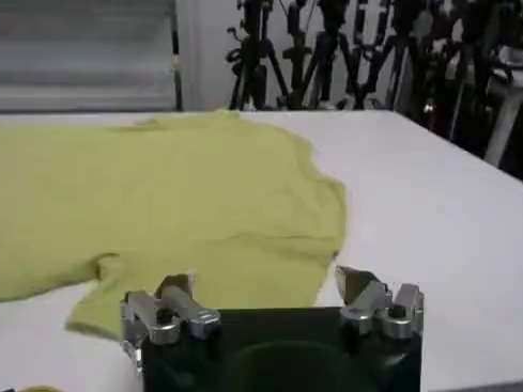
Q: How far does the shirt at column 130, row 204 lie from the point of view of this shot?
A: 36.5 centimeters, roughly.
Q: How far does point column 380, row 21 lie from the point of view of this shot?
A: 137.5 centimeters, roughly.
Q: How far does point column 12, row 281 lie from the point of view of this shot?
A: 25.9 centimeters, roughly.
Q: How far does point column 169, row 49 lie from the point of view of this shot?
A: 136.7 centimeters, roughly.
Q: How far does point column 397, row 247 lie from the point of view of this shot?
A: 31.5 centimeters, roughly.
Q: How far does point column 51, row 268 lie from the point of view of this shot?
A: 27.4 centimeters, roughly.
